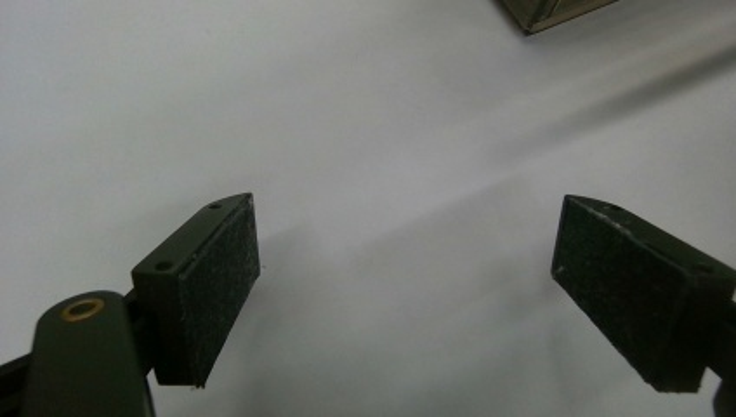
Next, the distance between the surface at <287, 360> and the surface at <78, 138>.
roughly 9.9 centimetres
Next, the distance between the surface at <205, 26> and the surface at <394, 336>.
roughly 12.6 centimetres
Next, the distance between the surface at <414, 134> and the surface at <641, 110>.
roughly 8.1 centimetres
Need depth of the surface at <78, 138> from the camera.
roughly 12.2 centimetres
Tell me how far into the scene the surface at <414, 134> sits, measured from the camera.
roughly 12.6 centimetres
Depth check: is the surface at <287, 360> in front of the surface at <641, 110> from the camera's point of view? (yes/no)
yes
